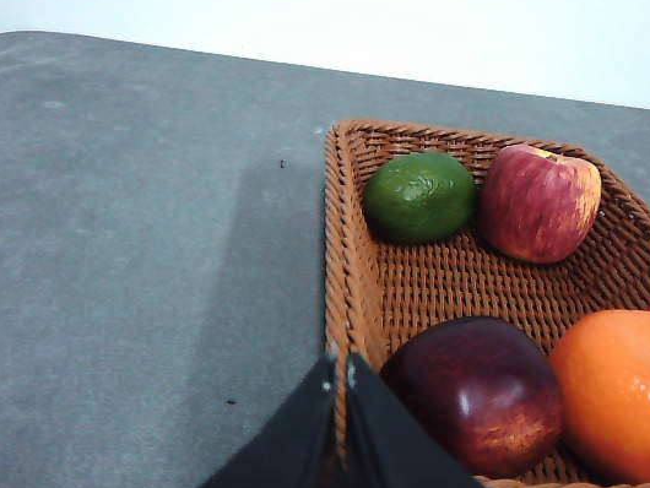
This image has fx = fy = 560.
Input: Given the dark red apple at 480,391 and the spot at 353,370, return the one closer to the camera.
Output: The spot at 353,370.
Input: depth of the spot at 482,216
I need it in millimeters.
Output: 356 millimeters.
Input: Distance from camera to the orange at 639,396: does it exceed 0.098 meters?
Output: Yes.
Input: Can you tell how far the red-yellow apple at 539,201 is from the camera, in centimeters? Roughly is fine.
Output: 32 centimeters.
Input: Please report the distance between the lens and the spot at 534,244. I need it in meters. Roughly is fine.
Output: 0.34 meters.
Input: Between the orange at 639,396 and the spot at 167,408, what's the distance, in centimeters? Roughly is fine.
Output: 19 centimeters.
